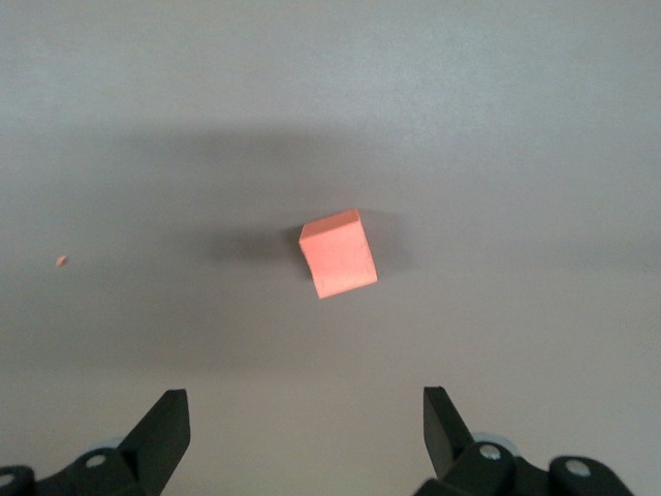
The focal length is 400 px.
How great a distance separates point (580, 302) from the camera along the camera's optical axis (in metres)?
0.45

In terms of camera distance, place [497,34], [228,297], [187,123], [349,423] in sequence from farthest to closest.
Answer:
[349,423]
[228,297]
[187,123]
[497,34]

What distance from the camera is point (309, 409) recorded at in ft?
1.68

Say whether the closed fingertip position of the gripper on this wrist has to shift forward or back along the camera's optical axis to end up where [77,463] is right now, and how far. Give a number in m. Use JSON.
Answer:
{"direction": "back", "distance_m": 0.061}

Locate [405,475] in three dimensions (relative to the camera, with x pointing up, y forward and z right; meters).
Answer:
(-0.308, 0.541, 0.098)

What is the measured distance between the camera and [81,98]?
1.315 feet

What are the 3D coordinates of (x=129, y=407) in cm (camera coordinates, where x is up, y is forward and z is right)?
(-20.8, 52.2, -26.8)

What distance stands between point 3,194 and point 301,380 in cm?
39.8

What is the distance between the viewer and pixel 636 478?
0.53 metres

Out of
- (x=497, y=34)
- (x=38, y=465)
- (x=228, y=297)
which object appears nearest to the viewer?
(x=497, y=34)

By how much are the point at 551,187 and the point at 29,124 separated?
54.4cm

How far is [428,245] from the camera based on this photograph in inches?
17.14

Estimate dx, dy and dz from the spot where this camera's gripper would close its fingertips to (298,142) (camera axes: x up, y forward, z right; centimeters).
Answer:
(16.9, 24.2, -2.4)

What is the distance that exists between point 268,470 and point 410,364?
0.837ft

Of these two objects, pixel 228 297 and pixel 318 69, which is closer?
pixel 318 69

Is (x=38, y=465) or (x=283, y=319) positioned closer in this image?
(x=283, y=319)

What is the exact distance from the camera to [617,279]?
439mm

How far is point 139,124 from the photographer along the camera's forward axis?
0.41 m

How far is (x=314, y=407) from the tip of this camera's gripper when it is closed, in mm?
375

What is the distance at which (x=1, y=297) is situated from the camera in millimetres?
477

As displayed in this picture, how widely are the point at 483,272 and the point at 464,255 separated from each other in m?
0.03

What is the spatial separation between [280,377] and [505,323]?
0.28m

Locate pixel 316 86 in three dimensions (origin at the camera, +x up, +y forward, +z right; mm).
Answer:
(159, 389, -16)

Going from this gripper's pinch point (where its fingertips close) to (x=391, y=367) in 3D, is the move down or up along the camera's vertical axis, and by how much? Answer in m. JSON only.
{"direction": "down", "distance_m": 0.084}

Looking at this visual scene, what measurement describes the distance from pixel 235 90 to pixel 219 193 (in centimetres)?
10.6

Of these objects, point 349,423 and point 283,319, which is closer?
point 283,319

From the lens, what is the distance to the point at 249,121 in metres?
0.40
